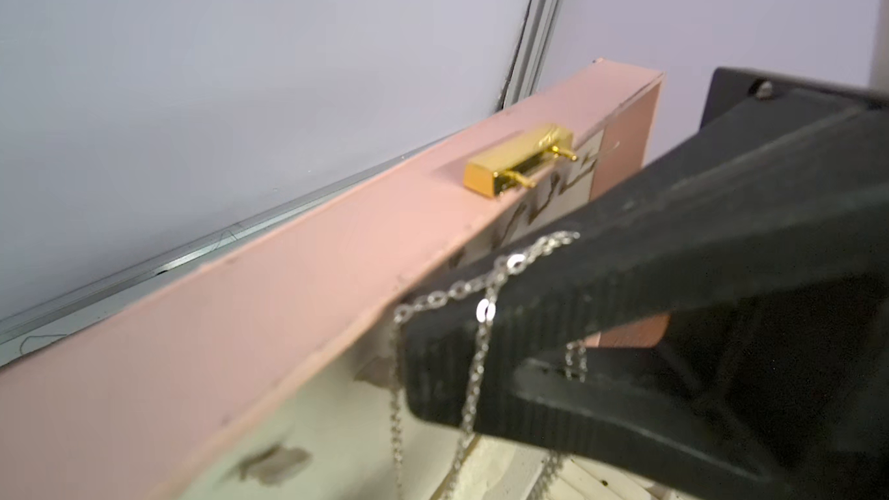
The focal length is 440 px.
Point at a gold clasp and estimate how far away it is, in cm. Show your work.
Position in the image: (517, 165)
Opposite edges: (509, 139), (531, 187)
Apparent span = √((531 - 509)² + (187 - 139)²) = 53 px
Actual span ≈ 1.2 cm
Depth = focal length · actual span / apparent span = 440 · 1.2 / 53 = 10.0 cm
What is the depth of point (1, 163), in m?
0.25
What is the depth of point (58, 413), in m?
0.04
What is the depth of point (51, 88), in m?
0.25
